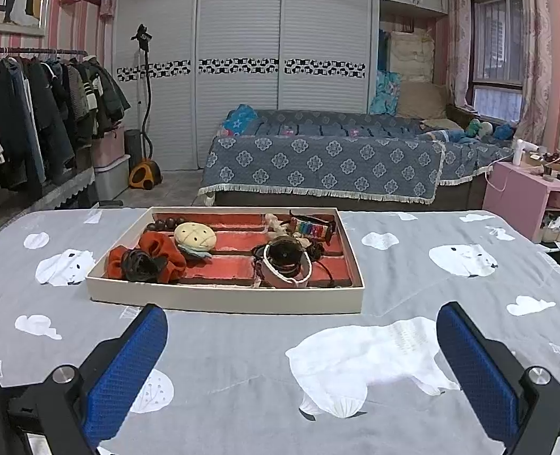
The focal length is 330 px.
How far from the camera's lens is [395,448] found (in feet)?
0.645

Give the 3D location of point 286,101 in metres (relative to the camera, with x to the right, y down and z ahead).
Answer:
(0.067, -1.404, 3.488)

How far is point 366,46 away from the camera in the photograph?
3.227m

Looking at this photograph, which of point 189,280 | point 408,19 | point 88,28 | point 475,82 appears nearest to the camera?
point 189,280

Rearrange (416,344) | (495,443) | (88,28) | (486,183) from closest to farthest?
(495,443)
(416,344)
(486,183)
(88,28)

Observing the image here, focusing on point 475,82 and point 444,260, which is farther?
point 475,82

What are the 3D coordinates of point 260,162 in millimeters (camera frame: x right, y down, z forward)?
(-100, -336, 1674)

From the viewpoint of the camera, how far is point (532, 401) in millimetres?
46

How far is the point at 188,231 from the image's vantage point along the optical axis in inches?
18.11

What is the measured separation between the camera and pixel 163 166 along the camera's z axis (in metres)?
3.675

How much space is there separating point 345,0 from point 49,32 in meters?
3.061

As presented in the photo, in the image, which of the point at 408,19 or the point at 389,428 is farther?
the point at 408,19

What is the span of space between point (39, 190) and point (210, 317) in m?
1.809

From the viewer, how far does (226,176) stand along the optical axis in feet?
5.523

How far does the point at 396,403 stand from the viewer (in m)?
0.239

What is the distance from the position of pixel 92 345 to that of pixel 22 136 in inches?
66.92

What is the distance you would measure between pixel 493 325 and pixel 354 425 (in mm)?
209

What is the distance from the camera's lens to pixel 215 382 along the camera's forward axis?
270 mm

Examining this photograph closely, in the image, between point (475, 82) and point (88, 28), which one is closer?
point (88, 28)

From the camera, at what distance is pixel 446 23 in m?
2.999

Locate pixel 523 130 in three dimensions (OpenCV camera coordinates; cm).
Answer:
(193.3, -75.8, 200.8)

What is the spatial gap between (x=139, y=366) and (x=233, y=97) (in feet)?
12.166

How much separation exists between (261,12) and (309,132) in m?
1.579
